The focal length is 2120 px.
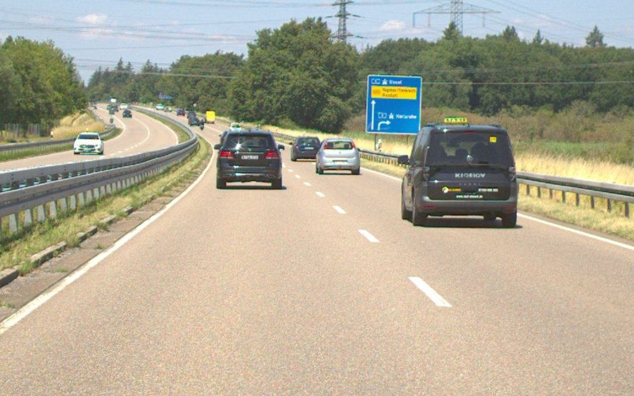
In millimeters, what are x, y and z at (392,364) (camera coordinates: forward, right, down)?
(14246, 510, 1111)

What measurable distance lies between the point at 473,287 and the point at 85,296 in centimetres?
433

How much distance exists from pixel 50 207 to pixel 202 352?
18.3 metres

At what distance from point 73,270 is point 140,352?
29.2 feet

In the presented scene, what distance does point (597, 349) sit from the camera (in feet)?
51.0

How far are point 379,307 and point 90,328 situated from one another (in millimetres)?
3386

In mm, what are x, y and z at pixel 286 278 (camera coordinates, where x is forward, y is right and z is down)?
(22738, -327, 856)

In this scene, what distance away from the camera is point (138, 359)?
14.3m

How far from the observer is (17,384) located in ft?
42.2

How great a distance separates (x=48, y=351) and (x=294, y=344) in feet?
6.12

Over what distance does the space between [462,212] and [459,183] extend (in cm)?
87

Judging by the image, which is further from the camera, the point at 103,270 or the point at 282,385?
the point at 103,270

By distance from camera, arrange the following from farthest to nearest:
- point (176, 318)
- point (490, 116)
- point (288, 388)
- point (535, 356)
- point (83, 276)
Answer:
point (490, 116)
point (83, 276)
point (176, 318)
point (535, 356)
point (288, 388)

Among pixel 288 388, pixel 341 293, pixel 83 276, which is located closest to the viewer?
pixel 288 388

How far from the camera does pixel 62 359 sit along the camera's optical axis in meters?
14.3

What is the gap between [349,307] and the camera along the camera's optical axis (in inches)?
748

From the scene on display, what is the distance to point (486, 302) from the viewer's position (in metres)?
19.9

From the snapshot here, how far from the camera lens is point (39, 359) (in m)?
14.2

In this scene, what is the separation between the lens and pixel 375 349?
15.2 metres

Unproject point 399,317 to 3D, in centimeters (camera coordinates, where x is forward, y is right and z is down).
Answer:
(1777, 69, 100)

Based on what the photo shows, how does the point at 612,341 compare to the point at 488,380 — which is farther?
the point at 612,341

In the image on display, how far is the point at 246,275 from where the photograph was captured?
23061mm

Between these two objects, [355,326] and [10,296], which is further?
[10,296]
